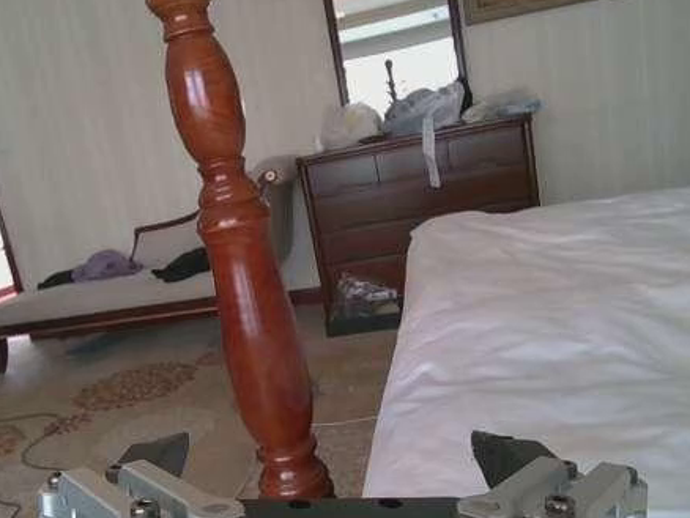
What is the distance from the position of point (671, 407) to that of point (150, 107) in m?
3.712

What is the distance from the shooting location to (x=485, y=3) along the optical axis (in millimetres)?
3457

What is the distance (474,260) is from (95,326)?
2.660 meters

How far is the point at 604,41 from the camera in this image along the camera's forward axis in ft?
11.297

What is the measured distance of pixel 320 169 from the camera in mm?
3229

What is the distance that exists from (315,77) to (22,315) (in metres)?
2.126

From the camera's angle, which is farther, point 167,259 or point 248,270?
point 167,259

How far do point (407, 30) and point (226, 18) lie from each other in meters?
1.038

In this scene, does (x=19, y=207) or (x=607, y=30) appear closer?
(x=607, y=30)

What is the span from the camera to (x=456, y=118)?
321.8 cm

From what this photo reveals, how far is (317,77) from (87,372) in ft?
6.789

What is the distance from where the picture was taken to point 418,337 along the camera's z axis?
0.823 meters

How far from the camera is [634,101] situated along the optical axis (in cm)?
348.0

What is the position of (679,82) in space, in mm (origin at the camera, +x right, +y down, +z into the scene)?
(1746, -918, 3442)

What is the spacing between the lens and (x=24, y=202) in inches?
156.37

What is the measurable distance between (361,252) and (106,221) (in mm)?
1758

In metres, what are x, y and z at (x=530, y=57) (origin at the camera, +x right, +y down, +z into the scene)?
(0.989, -1.081, 3.497)

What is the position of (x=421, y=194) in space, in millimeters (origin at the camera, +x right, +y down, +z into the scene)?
(381, -322, 3205)

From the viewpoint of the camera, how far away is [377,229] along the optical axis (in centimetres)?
326.1

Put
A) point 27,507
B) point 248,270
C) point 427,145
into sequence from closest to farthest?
1. point 248,270
2. point 27,507
3. point 427,145

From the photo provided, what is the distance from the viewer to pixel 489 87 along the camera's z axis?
354.4 centimetres

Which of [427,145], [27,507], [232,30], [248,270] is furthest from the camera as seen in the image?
[232,30]

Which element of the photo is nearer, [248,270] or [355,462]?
[248,270]
